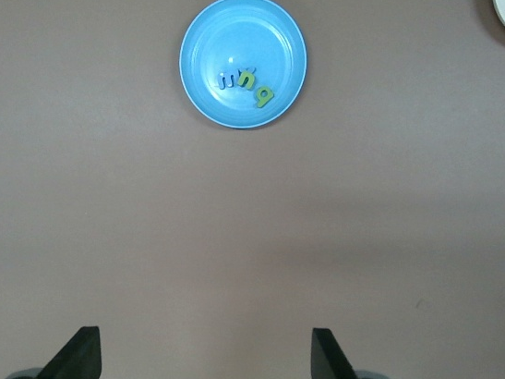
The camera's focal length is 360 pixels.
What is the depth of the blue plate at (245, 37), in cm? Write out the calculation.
Real size: about 19.8 cm
Edge pixels: (180, 61), (306, 61)
Size in pixels = 306 - 180 = 126 px
Depth = focal length * real size / size in pixels = 360 * 19.8 / 126 = 56.6 cm
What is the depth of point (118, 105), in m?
0.596
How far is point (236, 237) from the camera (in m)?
0.629
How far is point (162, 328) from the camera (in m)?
0.661
